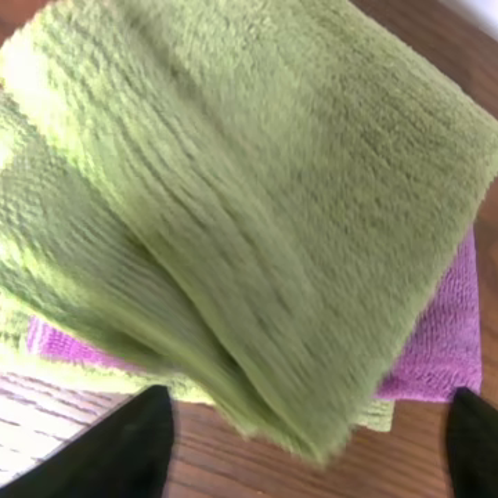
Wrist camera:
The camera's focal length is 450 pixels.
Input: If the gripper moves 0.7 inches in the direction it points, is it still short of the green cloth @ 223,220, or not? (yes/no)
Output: Yes
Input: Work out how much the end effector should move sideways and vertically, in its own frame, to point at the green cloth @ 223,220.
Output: Left: 0.8 inches; up: 1.1 inches
